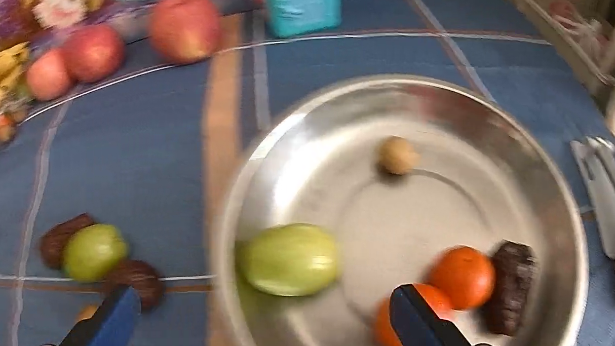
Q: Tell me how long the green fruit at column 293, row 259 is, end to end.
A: It's about 5.0 cm long.
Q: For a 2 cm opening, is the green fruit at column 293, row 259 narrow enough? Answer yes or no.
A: No.
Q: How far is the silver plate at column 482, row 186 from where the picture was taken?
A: Around 17.3 cm.
